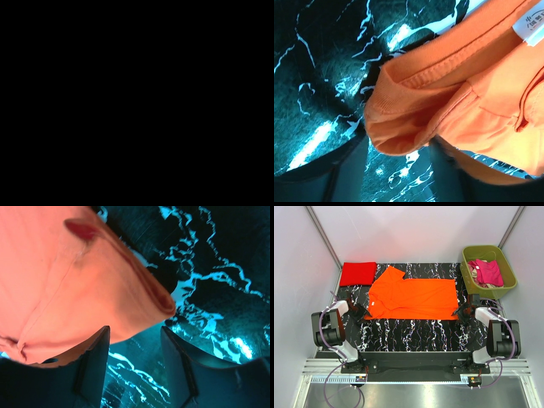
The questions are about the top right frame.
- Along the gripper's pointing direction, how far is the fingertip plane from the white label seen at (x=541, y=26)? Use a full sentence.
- The along-axis distance from the fingertips to the white label seen at (x=541, y=26) works out to 2.6 centimetres.
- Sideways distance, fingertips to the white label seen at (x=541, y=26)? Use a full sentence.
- The horizontal offset in the image from the tool tip to the white label seen at (x=541, y=26) is 8.0 centimetres right.
